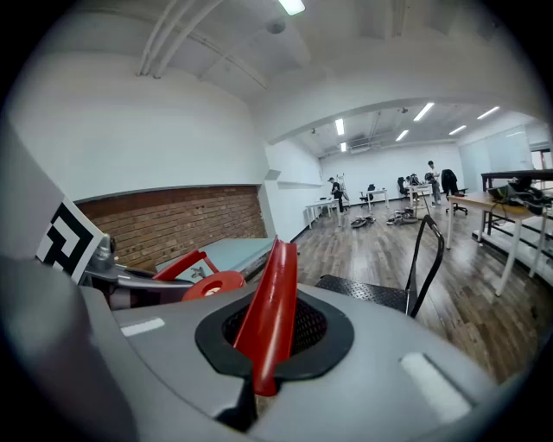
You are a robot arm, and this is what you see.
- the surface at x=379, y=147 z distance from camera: 16ft
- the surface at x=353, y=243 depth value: 7ft
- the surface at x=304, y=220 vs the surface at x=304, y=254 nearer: the surface at x=304, y=254
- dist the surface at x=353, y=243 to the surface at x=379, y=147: 19ft
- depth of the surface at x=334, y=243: 8ft
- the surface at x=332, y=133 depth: 14ft
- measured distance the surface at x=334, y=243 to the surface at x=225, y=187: 7ft
